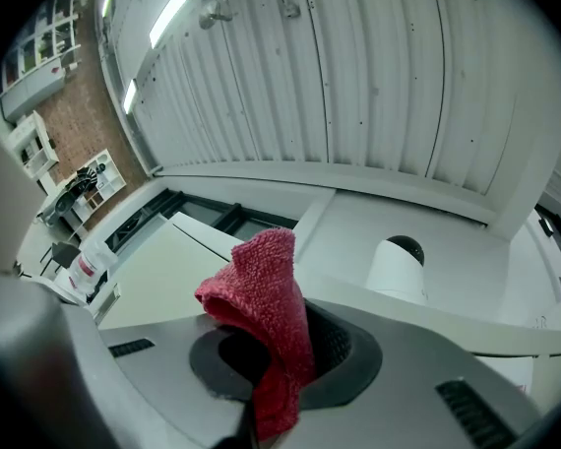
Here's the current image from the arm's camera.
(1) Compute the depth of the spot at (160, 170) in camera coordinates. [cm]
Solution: 331 cm
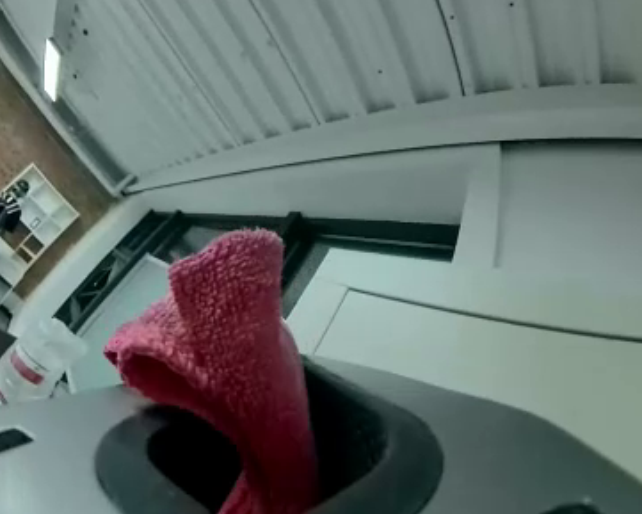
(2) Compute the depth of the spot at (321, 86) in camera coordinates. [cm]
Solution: 117 cm
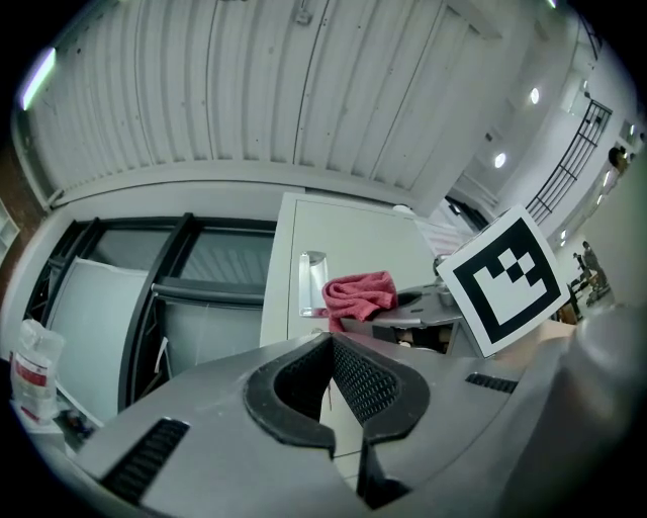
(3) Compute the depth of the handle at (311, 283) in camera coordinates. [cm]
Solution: 21 cm
